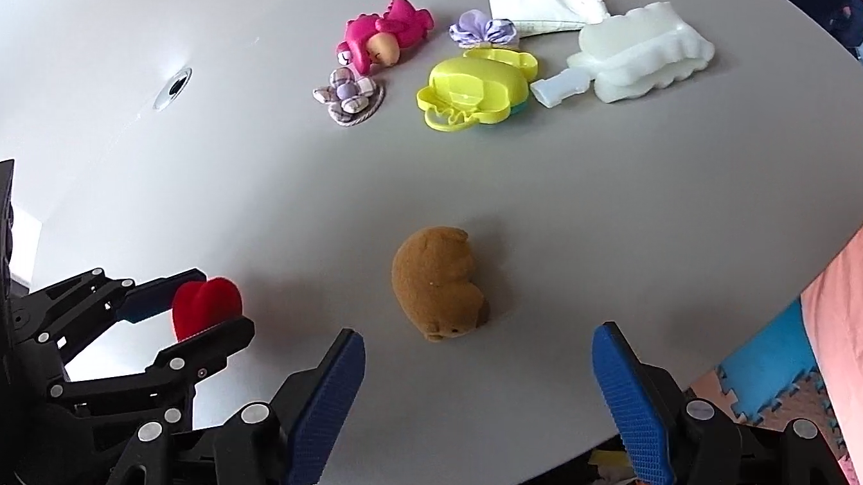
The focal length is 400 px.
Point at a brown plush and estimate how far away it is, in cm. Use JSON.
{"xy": [432, 265], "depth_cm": 15.4}
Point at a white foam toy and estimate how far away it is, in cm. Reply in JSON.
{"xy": [632, 53], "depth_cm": 18.2}
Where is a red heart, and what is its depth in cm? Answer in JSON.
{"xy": [200, 306], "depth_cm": 15.3}
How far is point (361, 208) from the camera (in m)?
0.206
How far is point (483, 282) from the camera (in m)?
0.176
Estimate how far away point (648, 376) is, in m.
0.085
